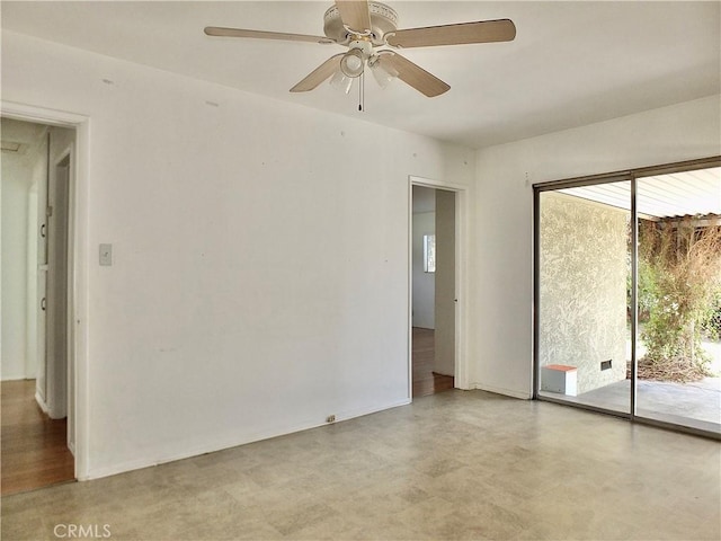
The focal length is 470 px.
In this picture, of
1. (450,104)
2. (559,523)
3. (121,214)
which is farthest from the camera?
(450,104)

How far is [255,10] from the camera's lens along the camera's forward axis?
2318mm

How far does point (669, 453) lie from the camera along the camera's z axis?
3.20m

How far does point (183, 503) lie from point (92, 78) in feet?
8.16

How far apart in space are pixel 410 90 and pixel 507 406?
292 cm

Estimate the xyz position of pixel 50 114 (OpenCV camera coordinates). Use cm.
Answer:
(-176, -88, 265)

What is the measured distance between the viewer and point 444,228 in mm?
5559

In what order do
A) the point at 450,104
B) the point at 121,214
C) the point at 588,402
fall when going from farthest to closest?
the point at 588,402
the point at 450,104
the point at 121,214

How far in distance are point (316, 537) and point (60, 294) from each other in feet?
10.4

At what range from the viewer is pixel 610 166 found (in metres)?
4.05

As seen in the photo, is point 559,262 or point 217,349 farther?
point 559,262

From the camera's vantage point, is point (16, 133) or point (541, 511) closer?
point (541, 511)

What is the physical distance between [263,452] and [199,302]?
1114mm

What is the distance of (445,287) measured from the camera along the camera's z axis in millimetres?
5594

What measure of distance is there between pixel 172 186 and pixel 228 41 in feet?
3.26

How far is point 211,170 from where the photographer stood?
3232mm

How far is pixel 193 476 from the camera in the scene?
282cm

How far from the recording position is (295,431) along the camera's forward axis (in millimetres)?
3619

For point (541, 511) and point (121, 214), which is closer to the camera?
point (541, 511)

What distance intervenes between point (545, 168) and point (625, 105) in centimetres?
94

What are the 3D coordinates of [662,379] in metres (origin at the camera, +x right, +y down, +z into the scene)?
(2.59, 0.93, 4.01)

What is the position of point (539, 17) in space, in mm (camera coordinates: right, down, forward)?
(907, -1284, 2375)

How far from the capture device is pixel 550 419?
13.0 ft
